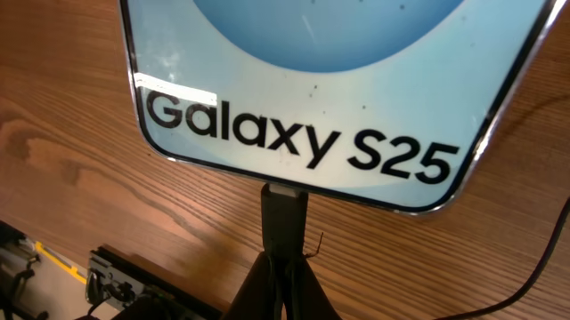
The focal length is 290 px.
<question>Which has the larger distance to the camera, pixel (556, 202) or pixel (251, 149)?</question>
<answer>It would be pixel (556, 202).</answer>
<question>Tell me how far into the scene pixel (545, 107) sits, measured from the camera. Give it in centimeters.</question>
<answer>The camera is 25.6cm from pixel (545, 107).</answer>
<question>What is the distance between the camera and pixel (189, 108)? Give it in centimeters.</question>
<answer>Roughly 6.2cm.</answer>
